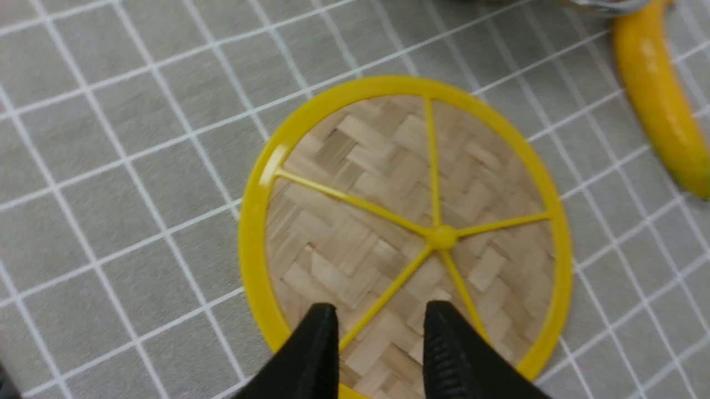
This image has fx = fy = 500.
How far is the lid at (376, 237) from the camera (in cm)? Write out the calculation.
Physical size ≈ 22.7 cm
Edges: (238, 237), (571, 237)
Apparent size = 571 - 238 = 333 px
Distance from the camera = focal length * physical size / apparent size = 500 * 22.7 / 333 = 34.1 cm
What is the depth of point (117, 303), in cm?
28.3
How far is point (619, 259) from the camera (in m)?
0.388
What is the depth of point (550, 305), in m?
0.340
